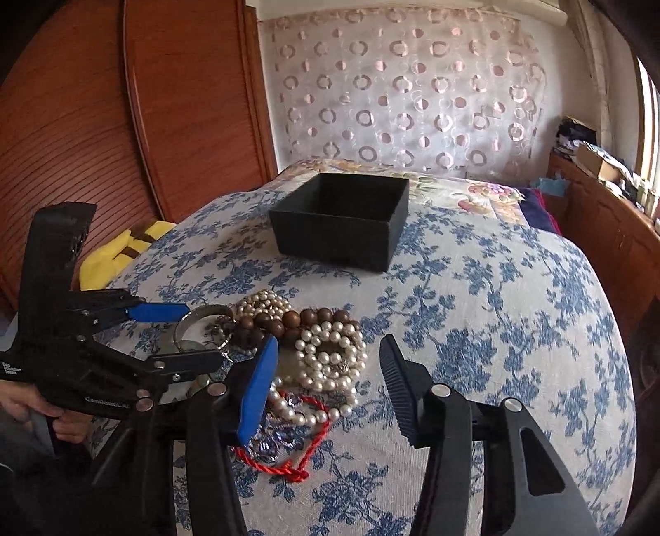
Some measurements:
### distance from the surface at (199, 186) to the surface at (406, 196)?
Around 39.5 in.

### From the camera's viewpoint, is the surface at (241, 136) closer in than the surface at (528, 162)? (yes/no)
yes

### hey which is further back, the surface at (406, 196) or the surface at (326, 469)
The surface at (406, 196) is farther.

